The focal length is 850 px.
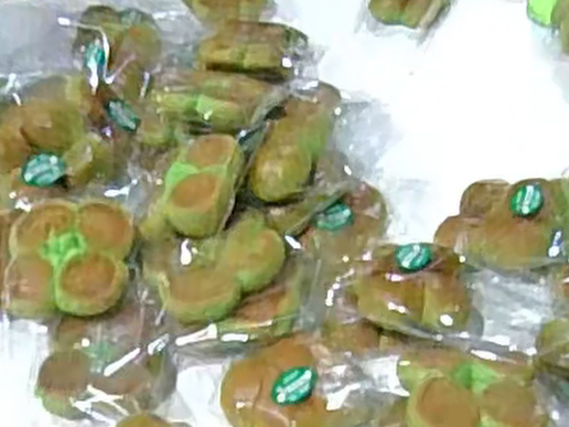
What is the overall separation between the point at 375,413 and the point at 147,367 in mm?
188

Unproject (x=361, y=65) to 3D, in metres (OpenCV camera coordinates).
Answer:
(0.095, -0.182, 1.046)

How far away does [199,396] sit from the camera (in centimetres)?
73.4

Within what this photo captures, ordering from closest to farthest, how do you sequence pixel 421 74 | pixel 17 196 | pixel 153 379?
pixel 153 379 → pixel 17 196 → pixel 421 74

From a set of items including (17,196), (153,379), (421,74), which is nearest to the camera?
(153,379)

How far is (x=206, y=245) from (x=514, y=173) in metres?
0.35

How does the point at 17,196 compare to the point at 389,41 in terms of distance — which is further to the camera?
the point at 389,41

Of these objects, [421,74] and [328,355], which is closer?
[328,355]

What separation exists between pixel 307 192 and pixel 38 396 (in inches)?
11.46

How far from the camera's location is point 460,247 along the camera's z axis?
2.554ft

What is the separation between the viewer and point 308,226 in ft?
2.63

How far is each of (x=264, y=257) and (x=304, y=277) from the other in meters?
0.04

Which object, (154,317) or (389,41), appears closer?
(154,317)

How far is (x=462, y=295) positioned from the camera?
0.74m

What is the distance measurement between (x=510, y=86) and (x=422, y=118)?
121 mm

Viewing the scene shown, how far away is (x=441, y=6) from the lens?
3.538 feet

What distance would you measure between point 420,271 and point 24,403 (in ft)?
1.13

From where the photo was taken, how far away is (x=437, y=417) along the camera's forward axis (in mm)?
630

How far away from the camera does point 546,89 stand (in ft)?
3.27

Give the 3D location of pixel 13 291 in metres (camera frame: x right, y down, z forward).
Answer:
(-0.226, 0.066, 0.751)

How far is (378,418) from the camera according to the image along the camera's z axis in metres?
0.69

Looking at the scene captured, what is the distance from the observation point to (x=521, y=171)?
900 millimetres

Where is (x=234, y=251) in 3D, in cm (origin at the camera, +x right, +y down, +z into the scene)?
(-4.2, 3.2, 74.5)
